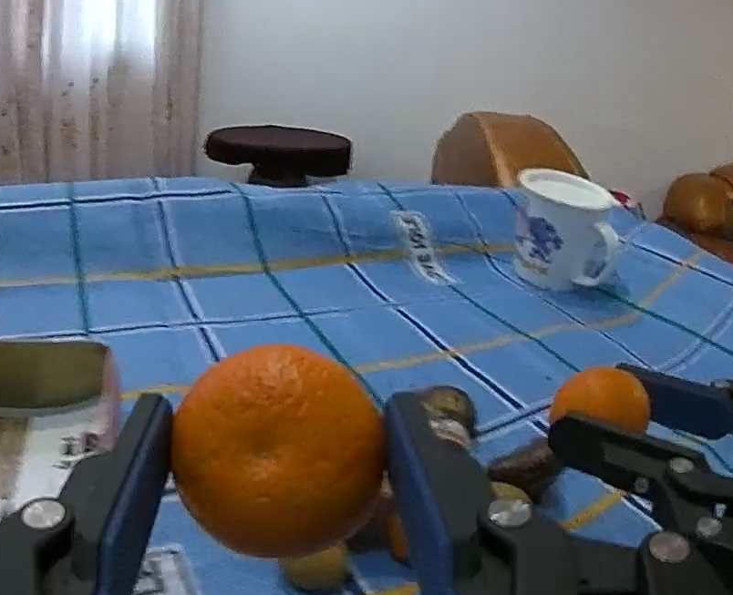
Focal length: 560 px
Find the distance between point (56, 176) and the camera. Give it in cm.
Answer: 150 cm
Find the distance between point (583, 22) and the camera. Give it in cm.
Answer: 229 cm
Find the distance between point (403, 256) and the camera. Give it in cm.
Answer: 52 cm
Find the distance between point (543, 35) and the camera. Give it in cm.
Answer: 233 cm
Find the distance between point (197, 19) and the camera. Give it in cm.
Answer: 218 cm
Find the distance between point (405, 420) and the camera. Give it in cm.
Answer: 11 cm
